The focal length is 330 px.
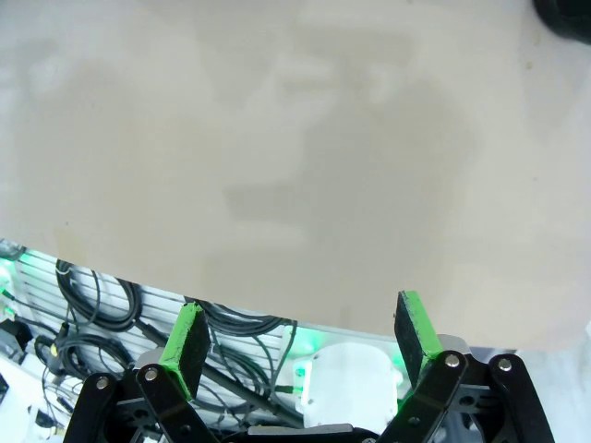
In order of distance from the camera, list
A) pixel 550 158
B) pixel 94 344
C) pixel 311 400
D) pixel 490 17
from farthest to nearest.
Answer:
pixel 94 344 > pixel 311 400 > pixel 550 158 > pixel 490 17

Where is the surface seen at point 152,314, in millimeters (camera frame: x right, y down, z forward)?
(-249, 147, 534)

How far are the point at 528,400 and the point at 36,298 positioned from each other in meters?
0.820

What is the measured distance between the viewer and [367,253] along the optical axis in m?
0.264

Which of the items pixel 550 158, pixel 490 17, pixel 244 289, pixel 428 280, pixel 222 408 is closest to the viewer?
pixel 490 17

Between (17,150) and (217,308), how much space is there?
36.3cm

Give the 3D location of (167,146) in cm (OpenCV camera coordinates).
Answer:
(-9.9, -6.4, 24.0)

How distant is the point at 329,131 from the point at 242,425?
0.652 m

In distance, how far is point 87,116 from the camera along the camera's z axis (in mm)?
233

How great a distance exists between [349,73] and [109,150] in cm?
20.0

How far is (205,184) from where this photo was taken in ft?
0.825

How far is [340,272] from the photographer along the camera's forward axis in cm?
27.5

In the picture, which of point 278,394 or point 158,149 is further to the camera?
point 278,394

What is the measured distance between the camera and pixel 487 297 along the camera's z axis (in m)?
0.271

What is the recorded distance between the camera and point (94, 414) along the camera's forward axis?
72mm

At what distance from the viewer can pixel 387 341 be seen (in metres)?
0.486

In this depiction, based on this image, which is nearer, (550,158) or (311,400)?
(550,158)

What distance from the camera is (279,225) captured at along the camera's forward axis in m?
0.261

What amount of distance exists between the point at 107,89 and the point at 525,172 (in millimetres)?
336

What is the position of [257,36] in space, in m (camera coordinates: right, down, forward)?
(-0.026, -0.128, 0.196)

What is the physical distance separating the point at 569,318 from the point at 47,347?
1.028m

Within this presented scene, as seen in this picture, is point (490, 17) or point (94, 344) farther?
point (94, 344)

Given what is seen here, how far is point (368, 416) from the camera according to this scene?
15.65 inches
